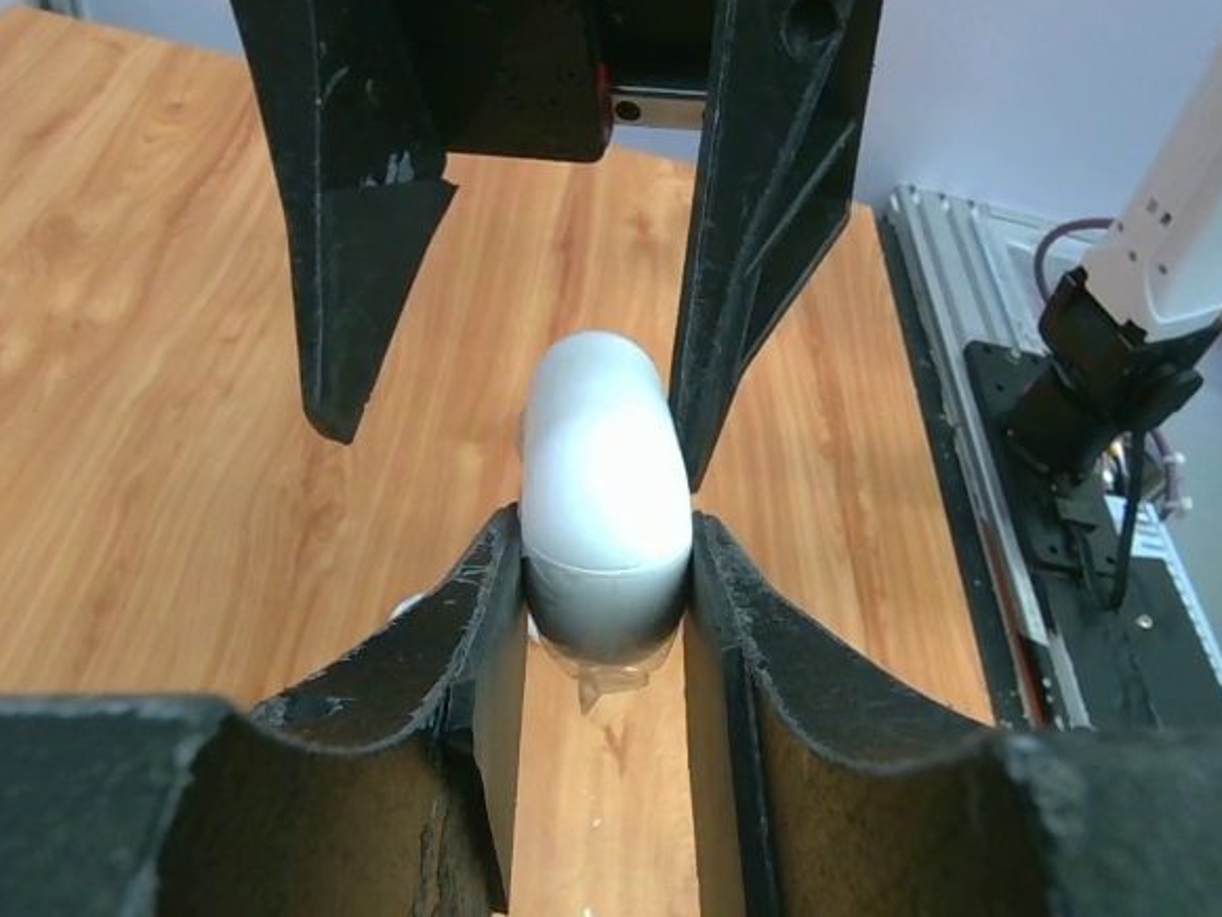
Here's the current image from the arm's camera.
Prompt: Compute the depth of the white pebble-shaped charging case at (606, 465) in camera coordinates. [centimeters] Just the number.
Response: 12

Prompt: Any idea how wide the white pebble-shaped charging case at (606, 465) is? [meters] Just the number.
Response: 0.02

